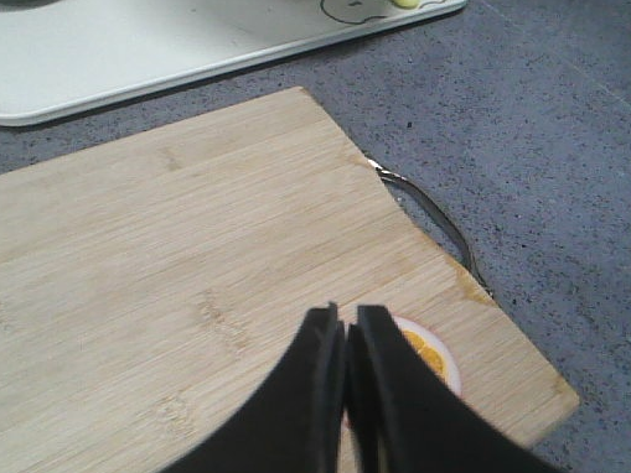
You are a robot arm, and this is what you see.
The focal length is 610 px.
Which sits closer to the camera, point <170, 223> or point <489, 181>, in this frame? point <170, 223>
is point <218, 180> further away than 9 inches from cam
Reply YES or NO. YES
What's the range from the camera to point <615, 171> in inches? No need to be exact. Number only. 15
